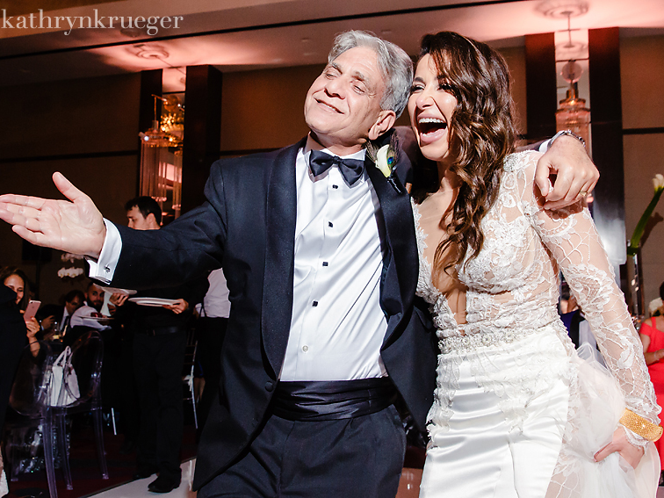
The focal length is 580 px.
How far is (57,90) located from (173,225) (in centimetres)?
899

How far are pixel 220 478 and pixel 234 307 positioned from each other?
45cm

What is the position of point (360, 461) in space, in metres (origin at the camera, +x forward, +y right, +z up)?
(1.57, 0.08, -0.58)

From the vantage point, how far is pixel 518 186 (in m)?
1.59

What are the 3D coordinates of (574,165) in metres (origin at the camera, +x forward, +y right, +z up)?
(1.42, 0.60, 0.21)

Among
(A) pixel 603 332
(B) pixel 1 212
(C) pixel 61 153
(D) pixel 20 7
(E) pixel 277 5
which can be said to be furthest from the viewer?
(C) pixel 61 153

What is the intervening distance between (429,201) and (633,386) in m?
0.79

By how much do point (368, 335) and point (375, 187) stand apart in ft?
1.43

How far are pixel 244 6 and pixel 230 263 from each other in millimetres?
5750

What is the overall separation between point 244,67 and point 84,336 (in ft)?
16.7

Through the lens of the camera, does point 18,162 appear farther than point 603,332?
Yes

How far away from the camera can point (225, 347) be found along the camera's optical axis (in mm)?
1612

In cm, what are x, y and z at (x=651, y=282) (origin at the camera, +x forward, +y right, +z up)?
(683, 379, -40)

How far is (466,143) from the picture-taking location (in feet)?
5.38

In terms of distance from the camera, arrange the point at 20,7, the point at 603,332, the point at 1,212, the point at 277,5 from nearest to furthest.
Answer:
the point at 1,212, the point at 603,332, the point at 277,5, the point at 20,7

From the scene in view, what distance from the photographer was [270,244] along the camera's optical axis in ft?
5.09

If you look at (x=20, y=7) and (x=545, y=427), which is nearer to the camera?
(x=545, y=427)

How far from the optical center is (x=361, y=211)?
1.74 m

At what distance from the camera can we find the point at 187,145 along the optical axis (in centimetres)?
809

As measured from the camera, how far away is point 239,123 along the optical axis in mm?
8354

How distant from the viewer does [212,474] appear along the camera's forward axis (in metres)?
1.52

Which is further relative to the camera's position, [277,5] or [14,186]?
[14,186]

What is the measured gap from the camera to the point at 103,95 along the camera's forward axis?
350 inches
